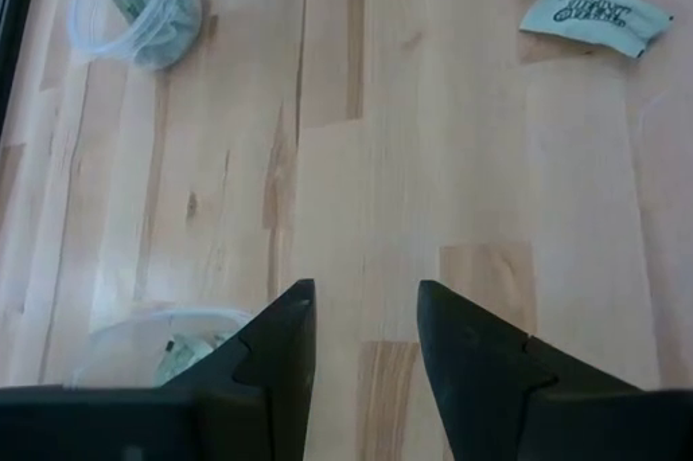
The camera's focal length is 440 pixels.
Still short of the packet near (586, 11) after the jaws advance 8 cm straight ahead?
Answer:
Yes
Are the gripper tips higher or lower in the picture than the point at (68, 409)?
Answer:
In the picture, the gripper tips appear higher than the point at (68, 409).
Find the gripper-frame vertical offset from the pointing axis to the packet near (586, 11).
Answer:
Shift 8.1 cm up.
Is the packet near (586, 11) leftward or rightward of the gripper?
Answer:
For the packet near (586, 11), it's right.
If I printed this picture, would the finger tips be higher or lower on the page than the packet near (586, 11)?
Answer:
In the picture, the finger tips appear lower than the packet near (586, 11).
